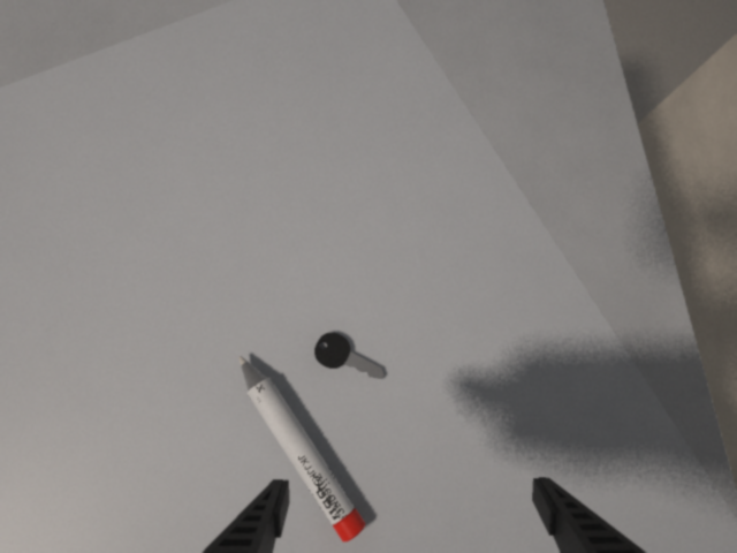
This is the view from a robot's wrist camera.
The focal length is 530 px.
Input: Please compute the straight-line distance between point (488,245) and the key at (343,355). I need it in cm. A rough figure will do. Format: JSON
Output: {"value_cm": 11}
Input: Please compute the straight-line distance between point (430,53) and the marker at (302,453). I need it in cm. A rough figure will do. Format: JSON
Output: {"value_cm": 25}
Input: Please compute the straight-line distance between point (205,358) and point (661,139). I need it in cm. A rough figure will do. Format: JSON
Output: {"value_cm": 70}
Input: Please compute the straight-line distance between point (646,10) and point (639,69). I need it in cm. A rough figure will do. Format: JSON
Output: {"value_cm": 16}
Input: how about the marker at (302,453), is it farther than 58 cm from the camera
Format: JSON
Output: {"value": false}
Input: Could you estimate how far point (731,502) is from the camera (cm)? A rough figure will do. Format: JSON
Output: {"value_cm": 28}
